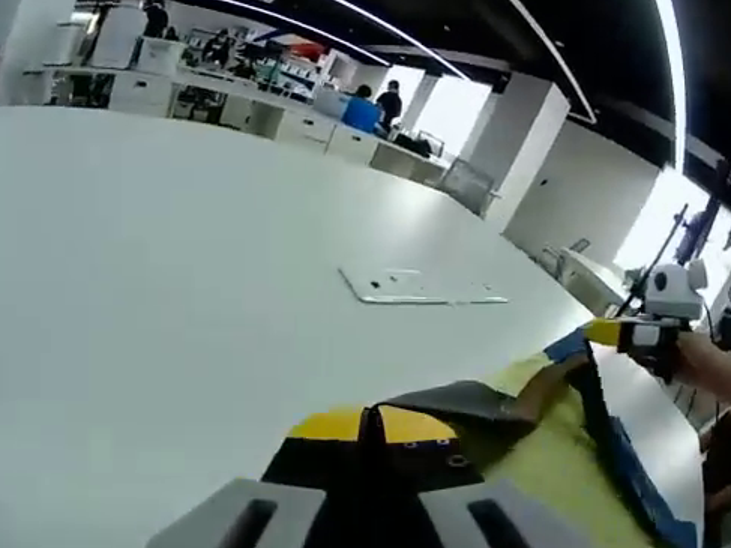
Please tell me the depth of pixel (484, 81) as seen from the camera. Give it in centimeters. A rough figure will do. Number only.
447
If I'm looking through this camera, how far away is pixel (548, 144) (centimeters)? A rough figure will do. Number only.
372
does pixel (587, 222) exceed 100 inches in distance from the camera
Yes.
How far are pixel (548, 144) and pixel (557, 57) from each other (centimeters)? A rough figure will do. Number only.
148
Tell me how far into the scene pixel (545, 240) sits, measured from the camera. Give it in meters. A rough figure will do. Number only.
4.30
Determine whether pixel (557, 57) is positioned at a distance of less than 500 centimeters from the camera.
Yes.
